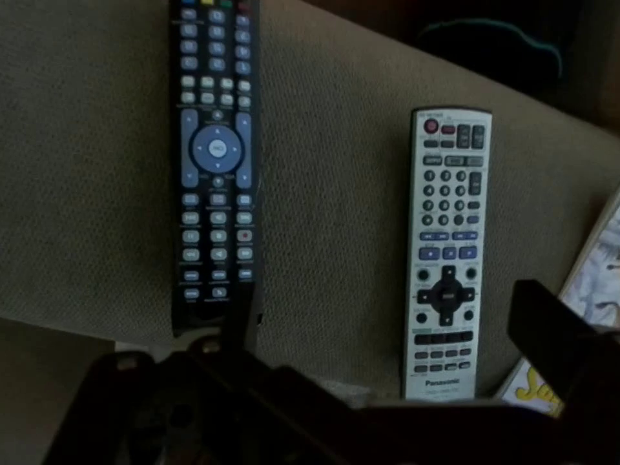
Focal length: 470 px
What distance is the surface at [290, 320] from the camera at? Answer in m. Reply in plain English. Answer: In this image, the depth of the surface at [290, 320] is roughly 0.303 m.
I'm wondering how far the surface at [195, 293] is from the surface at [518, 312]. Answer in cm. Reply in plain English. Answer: The actual distance between the surface at [518, 312] and the surface at [195, 293] is close to 15.3 cm.
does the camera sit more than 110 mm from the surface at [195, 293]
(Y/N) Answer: Y.
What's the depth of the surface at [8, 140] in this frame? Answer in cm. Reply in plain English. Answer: Measured from the camera, the surface at [8, 140] is 24.4 cm away.
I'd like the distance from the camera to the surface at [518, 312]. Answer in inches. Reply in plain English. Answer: The depth of the surface at [518, 312] is 6.2 in.
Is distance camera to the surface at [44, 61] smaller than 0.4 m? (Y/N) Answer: Y.
